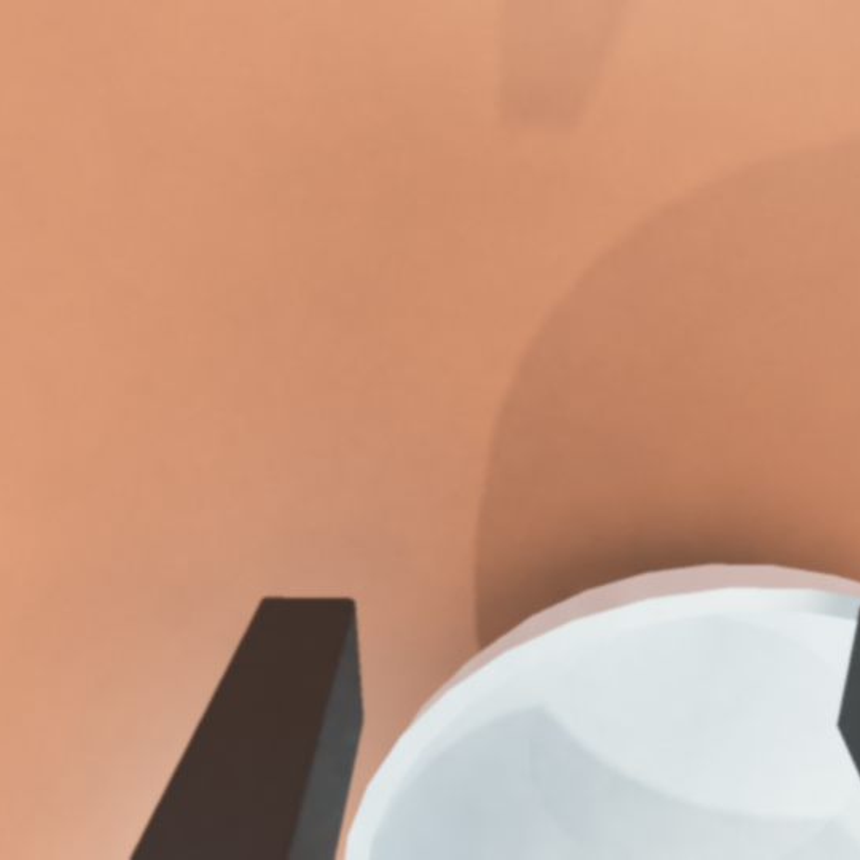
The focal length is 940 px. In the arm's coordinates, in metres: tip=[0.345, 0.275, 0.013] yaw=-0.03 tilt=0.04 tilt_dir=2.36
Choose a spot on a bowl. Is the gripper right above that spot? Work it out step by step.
Bowl: at (650, 730)
Where the gripper would land: (598, 615)
Gap right in the picture ≈ 0.011 m
Gap up in the picture ≈ -0.042 m
Picture right, in the arm's axes = (cos(yaw), sin(yaw)) = (cos(-0.03), sin(-0.03)) = (1.000, -0.030)
Picture up, in the arm's axes = (-sin(yaw), cos(yaw)) = (0.030, 1.000)
Move = gap right * picture right + gap up * picture up = 0.011 * (1.000, -0.030) + (-0.042) * (0.030, 1.000) = (0.010, -0.042) m
Goal = tip + move = (0.345, 0.275) + (0.010, -0.042) = (0.355, 0.233) m
Distance to move = sqrt(0.010^2 + (-0.042)^2) = 0.043 m
Lined up (within 0.02 m)? 0.043 >= 0.02, so no
